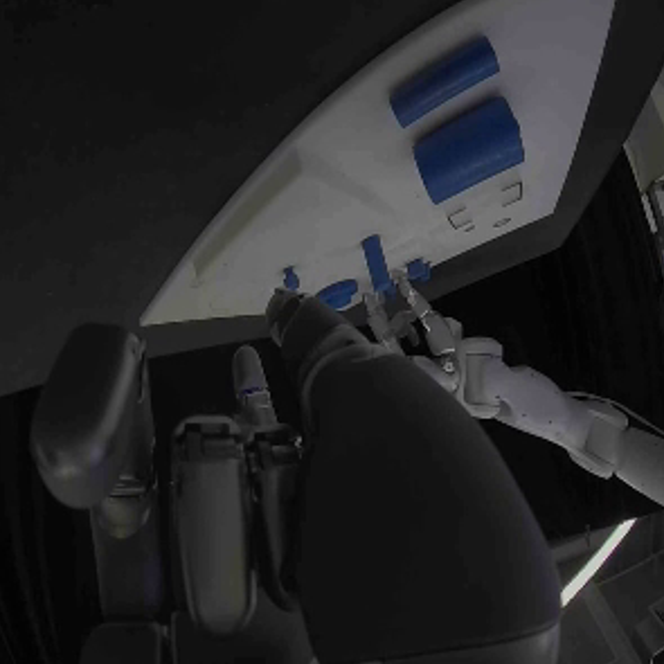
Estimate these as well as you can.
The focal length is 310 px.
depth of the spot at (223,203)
6.7 inches
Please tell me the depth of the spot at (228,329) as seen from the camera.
16.7 inches
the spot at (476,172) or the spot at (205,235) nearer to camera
The spot at (476,172)
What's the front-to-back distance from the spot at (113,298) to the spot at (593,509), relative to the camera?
35.1 inches
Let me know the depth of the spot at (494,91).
5.5 inches
